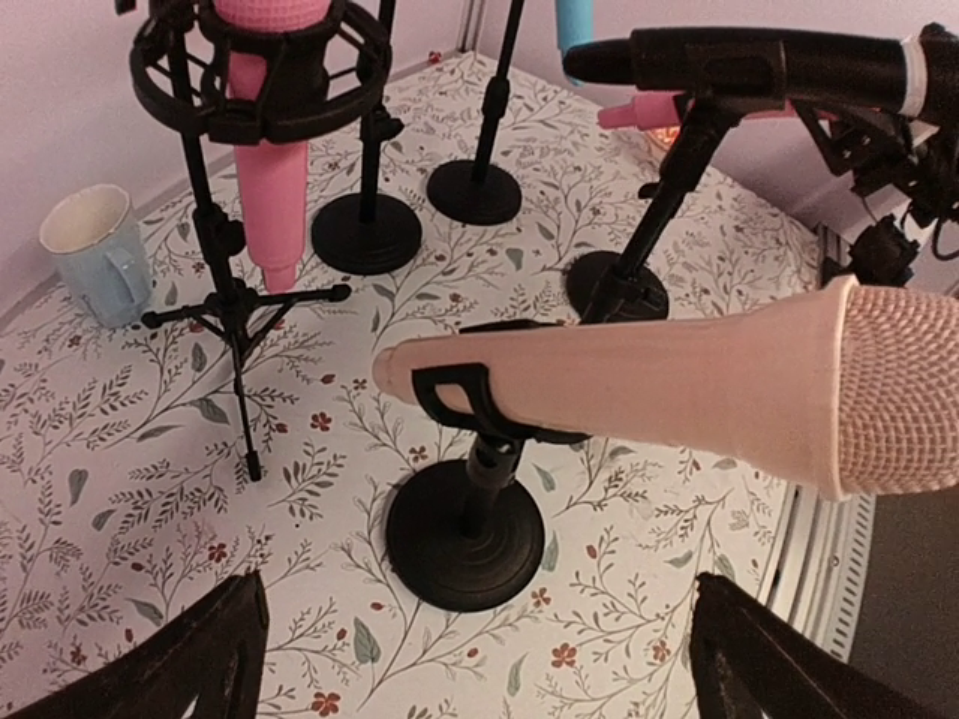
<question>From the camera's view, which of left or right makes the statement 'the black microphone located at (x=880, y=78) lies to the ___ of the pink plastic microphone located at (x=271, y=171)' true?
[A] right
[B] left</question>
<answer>[A] right</answer>
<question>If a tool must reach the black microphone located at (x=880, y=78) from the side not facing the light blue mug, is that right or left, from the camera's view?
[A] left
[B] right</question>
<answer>[B] right</answer>
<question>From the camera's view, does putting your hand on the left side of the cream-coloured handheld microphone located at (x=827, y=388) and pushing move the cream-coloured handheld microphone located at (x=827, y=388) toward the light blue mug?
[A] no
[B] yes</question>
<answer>[A] no</answer>
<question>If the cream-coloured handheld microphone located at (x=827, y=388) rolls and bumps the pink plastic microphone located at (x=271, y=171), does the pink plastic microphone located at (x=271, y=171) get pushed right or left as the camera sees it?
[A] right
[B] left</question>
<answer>[B] left</answer>
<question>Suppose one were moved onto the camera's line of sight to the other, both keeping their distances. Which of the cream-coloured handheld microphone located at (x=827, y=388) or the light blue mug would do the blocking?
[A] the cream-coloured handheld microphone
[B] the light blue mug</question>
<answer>[A] the cream-coloured handheld microphone</answer>
